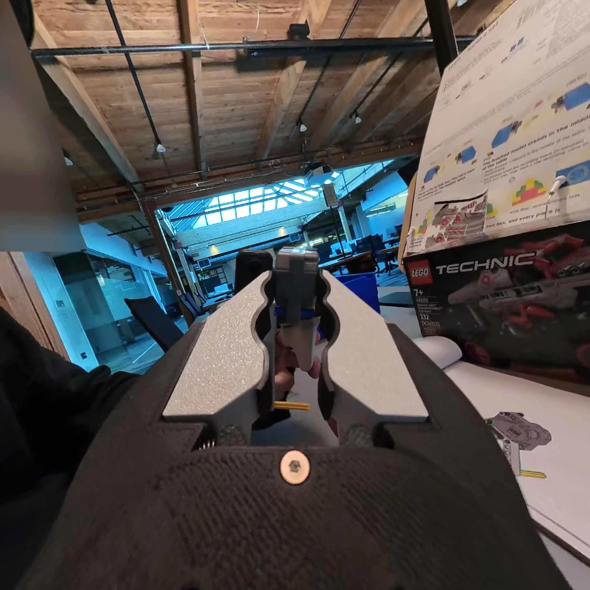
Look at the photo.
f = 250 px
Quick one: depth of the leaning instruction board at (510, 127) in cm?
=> about 35.5cm
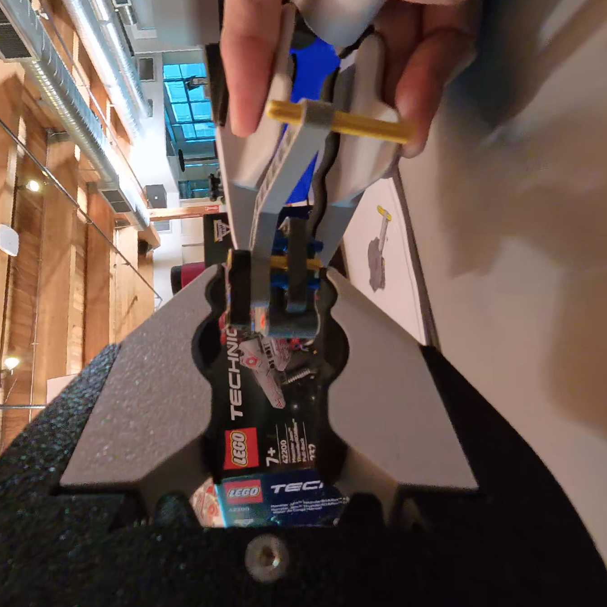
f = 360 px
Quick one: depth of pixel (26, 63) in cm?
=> about 327.4cm
